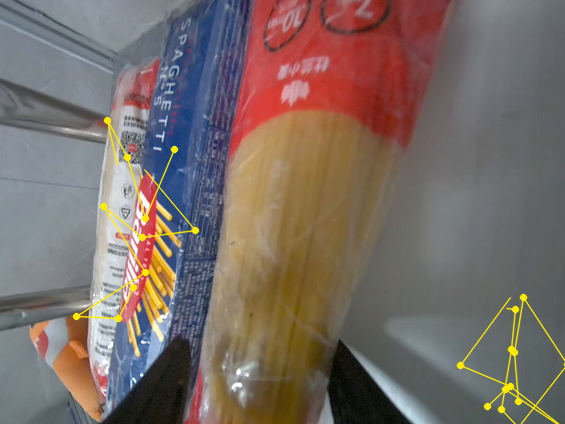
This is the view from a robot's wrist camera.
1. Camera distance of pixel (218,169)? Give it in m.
0.120 m
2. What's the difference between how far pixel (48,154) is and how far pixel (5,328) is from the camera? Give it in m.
0.285 m
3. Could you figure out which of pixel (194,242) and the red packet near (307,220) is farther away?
Pixel (194,242)
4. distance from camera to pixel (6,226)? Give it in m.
0.420 m
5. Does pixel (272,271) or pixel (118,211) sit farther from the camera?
Pixel (118,211)
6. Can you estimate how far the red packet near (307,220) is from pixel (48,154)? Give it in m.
0.647 m
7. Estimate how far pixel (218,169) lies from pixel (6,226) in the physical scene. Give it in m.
0.603 m
